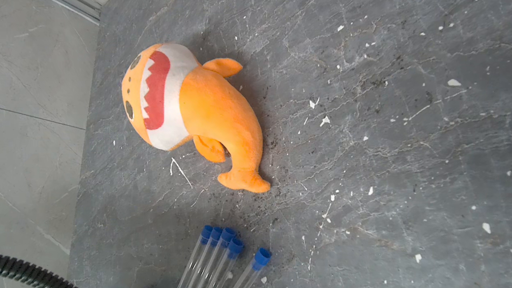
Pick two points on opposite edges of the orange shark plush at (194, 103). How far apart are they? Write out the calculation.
Physical size ≈ 18.0 cm
Edges: (129, 67), (262, 141)
Apparent size = √((262 - 129)² + (141 - 67)²) = 152 px
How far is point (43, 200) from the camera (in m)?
0.611
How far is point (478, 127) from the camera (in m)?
0.203
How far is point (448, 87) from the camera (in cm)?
21.7
